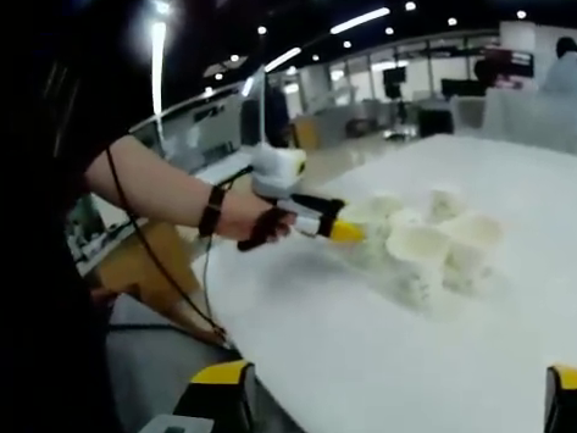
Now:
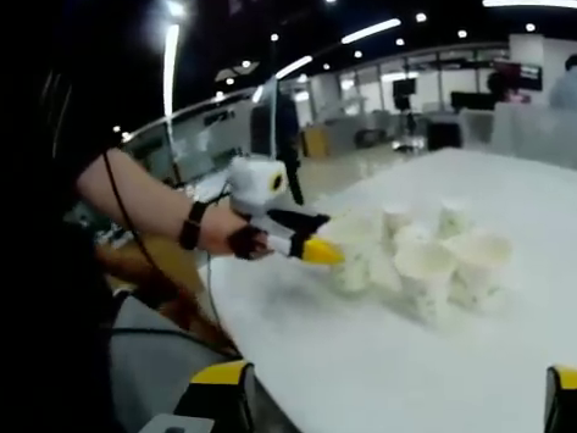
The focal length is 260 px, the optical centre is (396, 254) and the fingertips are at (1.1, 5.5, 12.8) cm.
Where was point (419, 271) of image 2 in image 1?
[412, 255]
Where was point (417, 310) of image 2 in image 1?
[411, 294]
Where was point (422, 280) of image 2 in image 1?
[415, 264]
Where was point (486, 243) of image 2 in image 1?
[478, 226]
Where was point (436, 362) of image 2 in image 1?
[431, 347]
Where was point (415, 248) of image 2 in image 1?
[408, 232]
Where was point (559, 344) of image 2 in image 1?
[553, 329]
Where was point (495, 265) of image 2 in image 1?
[488, 248]
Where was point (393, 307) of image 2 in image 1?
[385, 292]
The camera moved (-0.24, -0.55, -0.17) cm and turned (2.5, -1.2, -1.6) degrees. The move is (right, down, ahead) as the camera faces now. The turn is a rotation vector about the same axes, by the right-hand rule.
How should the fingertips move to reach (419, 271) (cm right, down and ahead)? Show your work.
In image 1: (412, 255)
Lens distortion: small
With the camera's turn undone = (412, 255) rotated by (-2.5, 1.2, 1.6) degrees = (417, 267)
Disparity in y = 267 - 271 = -4 px, too small to triangulate
Estimated depth ≈ 29.5 cm
Right of the camera = (x - centre x) × depth / focal length = (419 - 396) × 29.5 / 260 = 2.6 cm
Down from the camera = (y - centre y) × depth / focal length = (271 - 254) × 29.5 / 260 = 1.9 cm
From the fingertips = (right, down, depth) - fingertips = (2.6, 1.9, 29.5) - (1.1, 5.5, 12.8) = (1.5, -3.6, 16.7) cm
Between the fingers? no
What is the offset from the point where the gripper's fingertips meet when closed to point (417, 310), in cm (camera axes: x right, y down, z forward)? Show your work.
In image 1: (411, 294)
Lens distortion: small
With the camera's turn undone = (411, 294) rotated by (-2.5, 1.2, 1.6) degrees = (415, 306)
Disparity in y = 306 - 310 = -4 px, too small to triangulate
Estimated depth ≈ 32.9 cm
Right of the camera ≈ 2.7 cm
Down from the camera ≈ 7.3 cm
From the fingertips = (right, down, depth) - fingertips = (2.7, 7.3, 32.9) - (1.1, 5.5, 12.8) = (1.6, 1.8, 20.1) cm
Between the fingers? no
